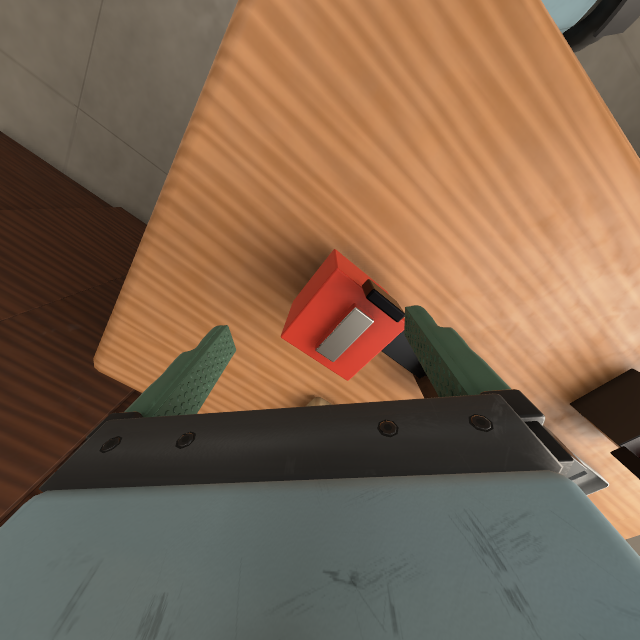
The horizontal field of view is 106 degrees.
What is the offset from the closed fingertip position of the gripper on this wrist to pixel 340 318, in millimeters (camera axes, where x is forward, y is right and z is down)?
(70, 22, -7)

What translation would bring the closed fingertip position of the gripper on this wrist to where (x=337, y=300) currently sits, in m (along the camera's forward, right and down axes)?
(0.065, 0.019, -0.024)

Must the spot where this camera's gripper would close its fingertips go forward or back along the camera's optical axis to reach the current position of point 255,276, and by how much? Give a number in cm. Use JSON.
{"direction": "forward", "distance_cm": 17.6}

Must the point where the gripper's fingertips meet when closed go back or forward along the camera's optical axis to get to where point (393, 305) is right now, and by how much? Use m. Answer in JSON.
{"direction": "forward", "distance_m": 0.033}

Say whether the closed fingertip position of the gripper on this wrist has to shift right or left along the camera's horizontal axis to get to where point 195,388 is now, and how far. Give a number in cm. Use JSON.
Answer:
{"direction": "left", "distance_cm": 5.7}

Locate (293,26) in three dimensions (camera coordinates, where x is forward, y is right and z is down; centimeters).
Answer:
(22.0, -2.5, -27.2)

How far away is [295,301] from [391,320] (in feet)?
0.408

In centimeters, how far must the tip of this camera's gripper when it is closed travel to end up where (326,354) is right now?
8.5

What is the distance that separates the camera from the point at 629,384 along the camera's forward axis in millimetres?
366

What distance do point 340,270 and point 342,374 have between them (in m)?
0.113

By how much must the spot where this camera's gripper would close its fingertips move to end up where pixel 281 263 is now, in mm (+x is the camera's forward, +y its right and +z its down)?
(167, -49, -82)

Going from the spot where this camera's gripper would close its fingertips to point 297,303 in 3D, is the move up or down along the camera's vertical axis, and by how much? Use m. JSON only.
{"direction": "up", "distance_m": 0.025}

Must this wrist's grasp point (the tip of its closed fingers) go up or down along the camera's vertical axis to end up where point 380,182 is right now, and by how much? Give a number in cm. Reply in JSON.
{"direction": "up", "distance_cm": 16.5}

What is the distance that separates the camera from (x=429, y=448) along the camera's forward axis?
5.0 centimetres

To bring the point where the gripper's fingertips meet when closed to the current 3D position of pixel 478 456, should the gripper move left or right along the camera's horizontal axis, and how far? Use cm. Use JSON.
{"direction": "right", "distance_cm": 3.4}

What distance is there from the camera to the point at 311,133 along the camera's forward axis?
10.06 inches

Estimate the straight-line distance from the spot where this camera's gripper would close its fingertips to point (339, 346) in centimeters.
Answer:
8.0

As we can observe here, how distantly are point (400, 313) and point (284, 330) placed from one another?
111 millimetres

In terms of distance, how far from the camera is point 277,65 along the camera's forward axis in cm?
23.3

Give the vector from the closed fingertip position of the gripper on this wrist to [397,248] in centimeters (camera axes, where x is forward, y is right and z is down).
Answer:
(15.3, 10.3, -9.8)
